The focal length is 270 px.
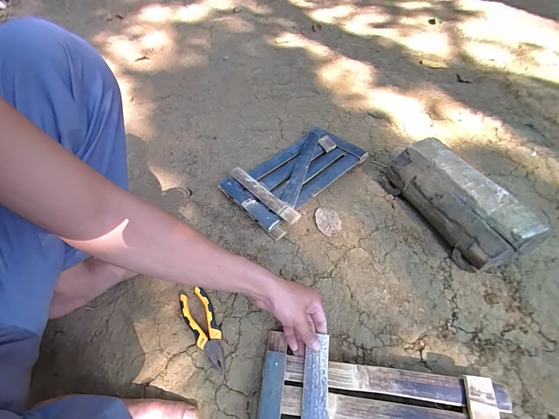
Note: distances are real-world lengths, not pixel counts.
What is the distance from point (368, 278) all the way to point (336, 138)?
0.405 meters

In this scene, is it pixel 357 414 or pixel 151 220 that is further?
pixel 357 414

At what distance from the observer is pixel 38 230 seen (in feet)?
1.147

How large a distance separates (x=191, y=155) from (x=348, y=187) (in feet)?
1.536

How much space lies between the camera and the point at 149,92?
1.102 m

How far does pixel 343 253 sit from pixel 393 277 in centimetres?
10.7

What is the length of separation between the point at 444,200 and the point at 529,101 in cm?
70.4

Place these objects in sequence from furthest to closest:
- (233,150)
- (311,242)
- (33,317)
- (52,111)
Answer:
(233,150), (311,242), (33,317), (52,111)

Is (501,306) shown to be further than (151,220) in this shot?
Yes

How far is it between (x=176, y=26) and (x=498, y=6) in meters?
1.803

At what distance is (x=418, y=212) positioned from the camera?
62.9cm

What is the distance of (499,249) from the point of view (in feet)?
1.568

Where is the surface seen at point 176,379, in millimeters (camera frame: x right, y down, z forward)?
(-167, 276, 442)

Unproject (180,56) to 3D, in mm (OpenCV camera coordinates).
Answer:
(-514, -794, 1406)

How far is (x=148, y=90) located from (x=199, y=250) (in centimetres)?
102.5

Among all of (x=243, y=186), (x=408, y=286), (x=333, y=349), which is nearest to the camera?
(x=333, y=349)

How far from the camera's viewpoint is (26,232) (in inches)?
13.29

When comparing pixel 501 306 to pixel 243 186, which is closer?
pixel 501 306

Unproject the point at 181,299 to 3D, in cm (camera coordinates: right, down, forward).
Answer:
(-18.0, 16.7, 50.0)

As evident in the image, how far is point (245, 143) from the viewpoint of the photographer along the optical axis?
829 millimetres

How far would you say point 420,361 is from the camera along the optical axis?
453mm

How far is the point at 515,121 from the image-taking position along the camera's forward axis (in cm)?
84.5

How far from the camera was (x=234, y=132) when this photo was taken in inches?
34.09
